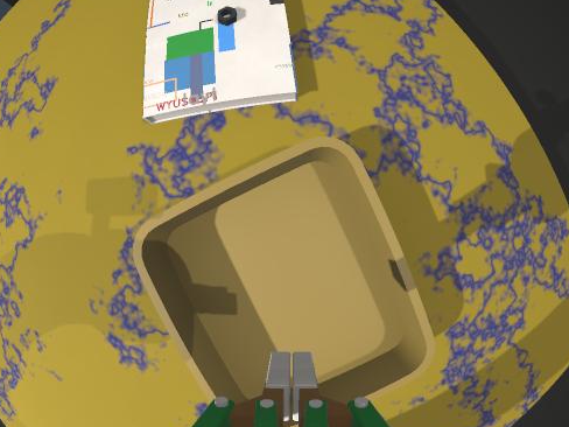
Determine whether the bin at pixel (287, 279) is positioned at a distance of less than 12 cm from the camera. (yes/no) No
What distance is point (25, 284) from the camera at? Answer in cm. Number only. 24.8
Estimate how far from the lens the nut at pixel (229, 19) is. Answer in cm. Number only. 22.5
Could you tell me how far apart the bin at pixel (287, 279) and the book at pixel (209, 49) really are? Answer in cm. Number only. 20.8
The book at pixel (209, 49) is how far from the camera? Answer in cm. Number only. 23.3
